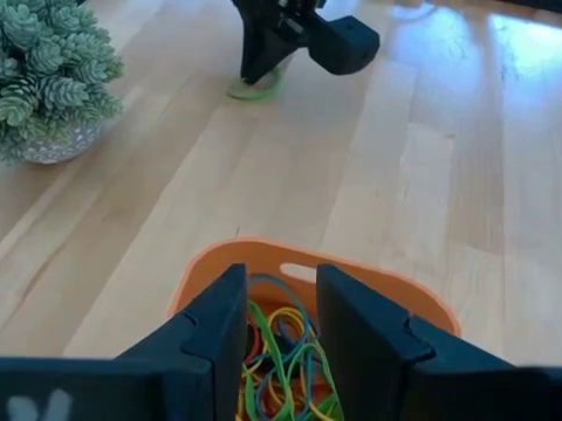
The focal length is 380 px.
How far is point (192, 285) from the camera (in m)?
0.20
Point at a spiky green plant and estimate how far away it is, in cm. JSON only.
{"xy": [9, 64], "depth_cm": 24.0}
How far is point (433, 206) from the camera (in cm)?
32.8
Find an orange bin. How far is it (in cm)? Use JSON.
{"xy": [267, 256], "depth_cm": 21.8}
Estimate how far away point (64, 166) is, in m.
0.34
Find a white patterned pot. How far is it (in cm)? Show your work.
Location: (46, 152)
Edge pixels: (24, 160), (99, 133)
Apparent span = √((99 − 24)² + (160 − 133)²) = 80 px
Actual span ≈ 6.5 cm
Distance from the camera = focal length × actual span ÷ apparent span = 380 × 6.5 ÷ 80 = 30.9 cm
